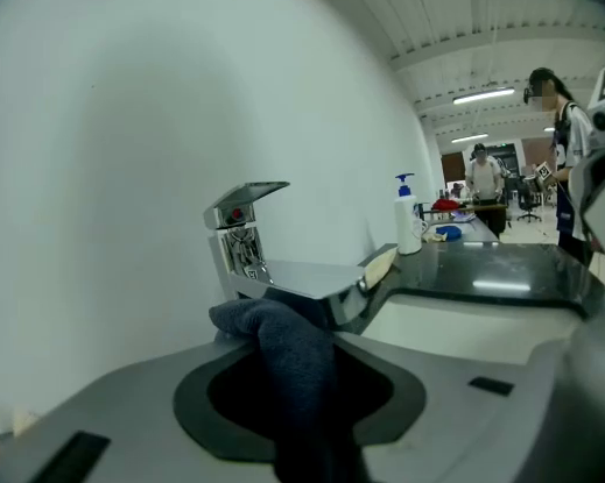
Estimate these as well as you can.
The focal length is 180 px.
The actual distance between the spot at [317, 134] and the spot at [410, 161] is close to 134.1 cm.
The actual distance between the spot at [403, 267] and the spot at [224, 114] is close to 44.1 cm.
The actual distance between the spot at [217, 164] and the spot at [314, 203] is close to 20.8 cm.
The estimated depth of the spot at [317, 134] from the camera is 39.0 cm.
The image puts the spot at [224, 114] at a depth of 22.2 cm.
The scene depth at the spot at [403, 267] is 35.2 cm.
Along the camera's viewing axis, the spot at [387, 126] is 88.2 cm out.
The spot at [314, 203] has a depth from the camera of 36.7 cm.
